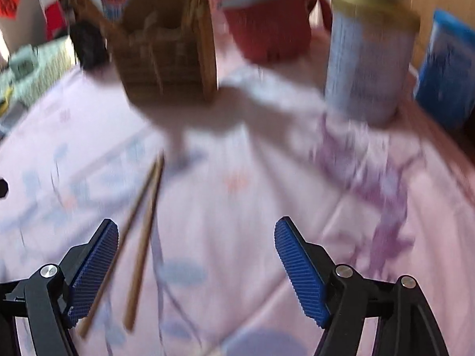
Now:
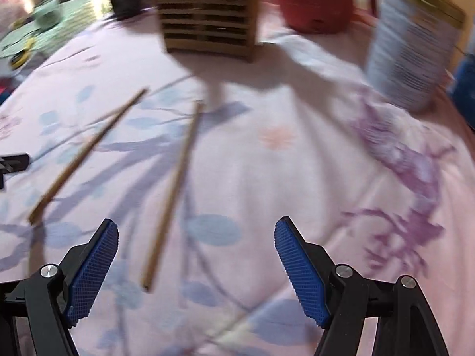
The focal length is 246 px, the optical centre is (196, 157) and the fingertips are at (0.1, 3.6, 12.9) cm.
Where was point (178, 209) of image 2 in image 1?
[149, 256]
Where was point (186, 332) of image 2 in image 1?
out of view
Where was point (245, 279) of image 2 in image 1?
[214, 314]
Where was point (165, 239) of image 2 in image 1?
[141, 284]
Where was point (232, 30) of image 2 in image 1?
[187, 78]
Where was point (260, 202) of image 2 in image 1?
[223, 243]
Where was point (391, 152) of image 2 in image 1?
[352, 174]
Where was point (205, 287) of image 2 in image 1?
[179, 324]
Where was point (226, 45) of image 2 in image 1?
[183, 94]
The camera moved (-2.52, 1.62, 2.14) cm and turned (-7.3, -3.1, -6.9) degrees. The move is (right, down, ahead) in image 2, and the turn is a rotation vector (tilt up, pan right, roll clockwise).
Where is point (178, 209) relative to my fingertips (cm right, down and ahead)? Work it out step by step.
Same point in image 1: (149, 256)
Lens distortion: too large to triangulate
Depth ≈ 19.9 cm
Right of the camera ≈ -1.6 cm
Down from the camera ≈ 4.3 cm
Offset = (right, down, depth) - fingertips = (-1.6, 4.3, 19.9) - (0.1, 3.6, 12.9) = (-1.7, 0.7, 7.0) cm
Between the fingers? no
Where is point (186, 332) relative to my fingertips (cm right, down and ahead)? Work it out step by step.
Same point in image 1: out of view, so can't triangulate
Depth ≈ 13.7 cm
Right of the camera ≈ -0.7 cm
Down from the camera ≈ 12.1 cm
Offset = (right, down, depth) - fingertips = (-0.7, 12.1, 13.7) - (0.1, 3.6, 12.9) = (-0.8, 8.5, 0.8) cm
Between the fingers? no
